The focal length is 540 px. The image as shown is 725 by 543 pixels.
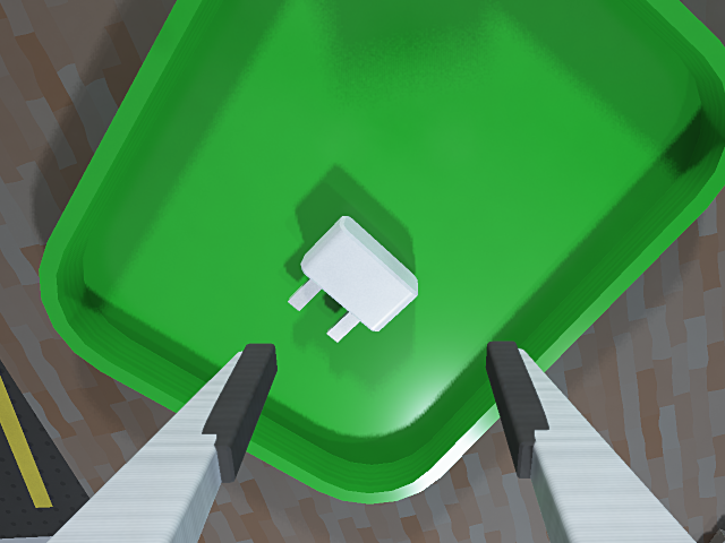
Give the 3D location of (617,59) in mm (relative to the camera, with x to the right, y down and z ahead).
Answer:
(97, -81, 199)

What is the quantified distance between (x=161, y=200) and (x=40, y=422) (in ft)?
0.46

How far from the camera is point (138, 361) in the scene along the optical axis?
0.829 feet

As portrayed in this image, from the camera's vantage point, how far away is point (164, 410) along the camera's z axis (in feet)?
0.91

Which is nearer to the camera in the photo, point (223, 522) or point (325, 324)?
point (325, 324)

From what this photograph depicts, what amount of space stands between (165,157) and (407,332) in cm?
12.6

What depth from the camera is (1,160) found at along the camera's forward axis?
0.23 meters

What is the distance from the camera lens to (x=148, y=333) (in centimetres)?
25.9

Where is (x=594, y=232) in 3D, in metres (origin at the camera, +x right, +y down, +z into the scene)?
(0.100, -0.017, 0.225)

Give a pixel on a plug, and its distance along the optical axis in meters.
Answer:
(356, 278), 0.219 meters

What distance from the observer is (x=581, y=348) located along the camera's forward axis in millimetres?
249

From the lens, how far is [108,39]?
0.702ft

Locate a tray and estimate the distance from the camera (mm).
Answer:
(431, 161), 219 mm

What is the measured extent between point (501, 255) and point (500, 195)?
1.06 inches

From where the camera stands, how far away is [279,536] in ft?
1.01

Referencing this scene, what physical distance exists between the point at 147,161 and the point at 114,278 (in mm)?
57

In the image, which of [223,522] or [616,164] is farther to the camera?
[223,522]

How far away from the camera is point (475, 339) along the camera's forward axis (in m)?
0.25
